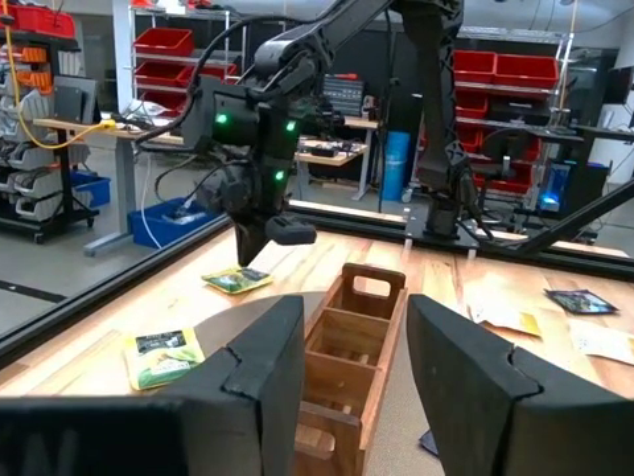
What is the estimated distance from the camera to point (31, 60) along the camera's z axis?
7.992ft

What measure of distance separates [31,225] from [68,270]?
1.778 ft

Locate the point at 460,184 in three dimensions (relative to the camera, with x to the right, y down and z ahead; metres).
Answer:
(0.234, -0.087, 0.696)

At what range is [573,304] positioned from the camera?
57.3cm

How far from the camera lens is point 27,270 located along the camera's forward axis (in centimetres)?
235.5

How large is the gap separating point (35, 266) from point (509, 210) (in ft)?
11.818

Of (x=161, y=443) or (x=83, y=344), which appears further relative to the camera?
(x=83, y=344)

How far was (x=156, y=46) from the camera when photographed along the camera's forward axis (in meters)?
4.669

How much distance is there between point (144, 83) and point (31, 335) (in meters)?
4.955

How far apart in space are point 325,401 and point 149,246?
2.689m

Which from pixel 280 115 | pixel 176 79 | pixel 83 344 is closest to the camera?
pixel 83 344

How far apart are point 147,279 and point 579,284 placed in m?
0.622

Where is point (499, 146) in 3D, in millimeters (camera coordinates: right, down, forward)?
(1518, -761, 3531)

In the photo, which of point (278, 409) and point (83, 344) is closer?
point (278, 409)

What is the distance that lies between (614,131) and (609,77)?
0.625 metres

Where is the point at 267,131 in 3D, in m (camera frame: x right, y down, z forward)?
(-0.055, -0.118, 0.477)

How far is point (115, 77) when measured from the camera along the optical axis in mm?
4777

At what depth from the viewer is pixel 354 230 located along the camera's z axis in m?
0.778

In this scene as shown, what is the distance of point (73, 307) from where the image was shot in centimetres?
43.6

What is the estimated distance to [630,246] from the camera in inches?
123.35

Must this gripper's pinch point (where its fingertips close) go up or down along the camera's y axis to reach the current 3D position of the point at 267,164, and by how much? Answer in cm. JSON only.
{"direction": "up", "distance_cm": 10.4}

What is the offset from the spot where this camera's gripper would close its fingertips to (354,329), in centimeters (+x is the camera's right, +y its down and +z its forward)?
(2.5, 6.7, 29.7)

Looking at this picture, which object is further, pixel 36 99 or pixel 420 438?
pixel 36 99

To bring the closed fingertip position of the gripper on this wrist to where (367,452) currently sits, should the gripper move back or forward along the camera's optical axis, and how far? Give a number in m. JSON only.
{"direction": "forward", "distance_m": 0.160}

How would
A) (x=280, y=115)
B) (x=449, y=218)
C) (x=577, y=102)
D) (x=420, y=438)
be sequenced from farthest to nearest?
(x=577, y=102)
(x=449, y=218)
(x=280, y=115)
(x=420, y=438)

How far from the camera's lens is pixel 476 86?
352.7 centimetres

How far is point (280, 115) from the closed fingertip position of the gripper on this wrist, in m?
0.398
